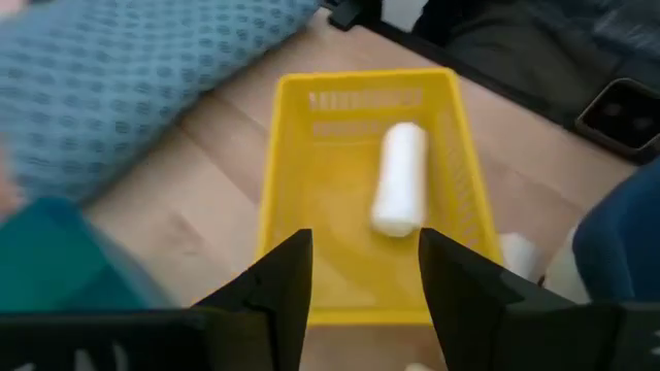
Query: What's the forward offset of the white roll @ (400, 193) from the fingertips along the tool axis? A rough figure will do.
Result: 9 centimeters
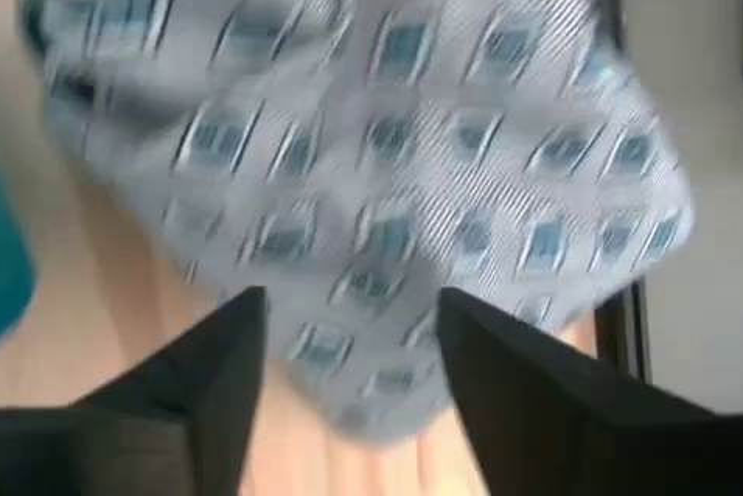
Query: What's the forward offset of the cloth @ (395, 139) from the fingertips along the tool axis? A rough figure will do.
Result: 5 centimeters
